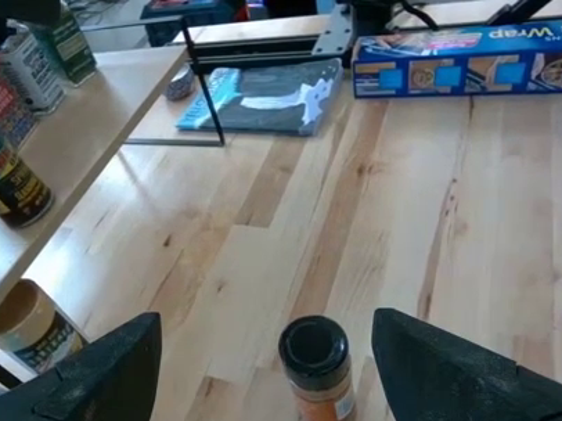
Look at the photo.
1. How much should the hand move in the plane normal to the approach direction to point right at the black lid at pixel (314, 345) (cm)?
Right 5.0 centimeters, down 9.9 centimeters.
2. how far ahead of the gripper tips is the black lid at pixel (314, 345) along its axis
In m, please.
0.154 meters.
